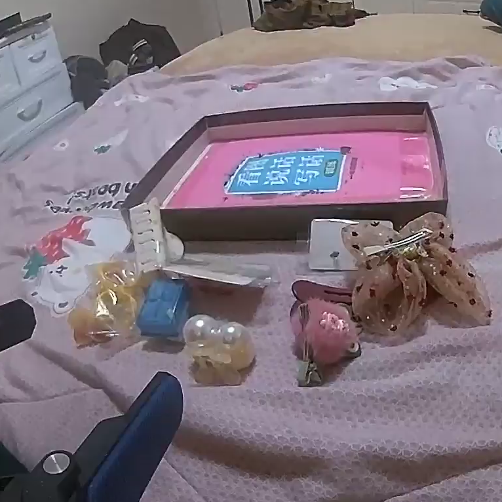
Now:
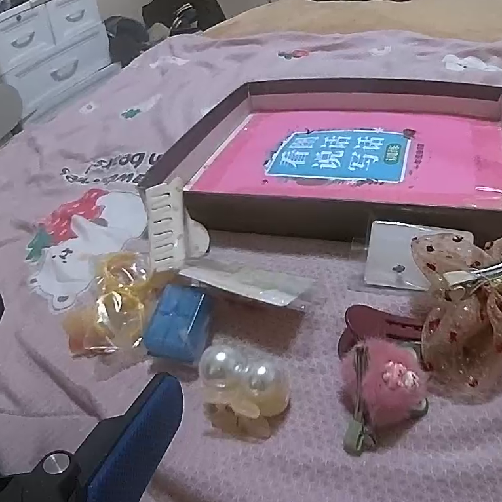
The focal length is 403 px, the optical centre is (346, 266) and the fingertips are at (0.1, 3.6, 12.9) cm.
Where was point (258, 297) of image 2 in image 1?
[225, 280]
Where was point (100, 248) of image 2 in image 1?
[91, 261]
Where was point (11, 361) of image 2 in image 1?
[21, 358]
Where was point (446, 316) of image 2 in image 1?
[367, 280]
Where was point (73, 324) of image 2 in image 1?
[77, 319]
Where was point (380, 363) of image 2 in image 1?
[318, 314]
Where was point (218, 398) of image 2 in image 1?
[199, 353]
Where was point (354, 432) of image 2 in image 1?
[303, 370]
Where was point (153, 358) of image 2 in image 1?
[146, 337]
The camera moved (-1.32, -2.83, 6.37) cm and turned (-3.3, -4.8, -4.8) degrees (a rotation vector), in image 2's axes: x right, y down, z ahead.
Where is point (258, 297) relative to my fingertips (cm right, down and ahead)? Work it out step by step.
In image 1: (225, 280)
Lens distortion: small
Corrected for the turn = (225, 280) rotated by (3.3, 4.8, 4.8) degrees = (261, 248)
Parallax in y = 248 - 297 = -49 px
Pixels from centre = 248 - 266 = -18 px
Depth = (focal length * move down - pixels from centre * move ahead) / parallax = (403 * (-2.83) - (-18) * 6.37) / (-49) = (-1140.49 - (-114.66)) / (-49) = -1025.83 / (-49) = 20.9 cm
Right of the camera = (x - centre x) * depth / focal length = (258 - 346) * 20.9 / 403 = -4.6 cm
Down from the camera = (y - centre y) * depth / focal length = (297 - 266) * 20.9 / 403 = 1.6 cm
From the fingertips = (right, down, depth) - fingertips = (-4.6, 1.6, 20.9) - (0.1, 3.6, 12.9) = (-4.7, -2.0, 8.0) cm
Between the fingers? no
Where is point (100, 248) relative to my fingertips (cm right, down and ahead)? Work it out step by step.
In image 1: (91, 261)
Lens distortion: too large to triangulate
Depth by eye ~ 29.1 cm
Right of the camera ~ -20.5 cm
Down from the camera ~ -1.5 cm
From the fingertips = (right, down, depth) - fingertips = (-20.5, -1.5, 29.1) - (0.1, 3.6, 12.9) = (-20.6, -5.1, 16.2) cm
Between the fingers? no
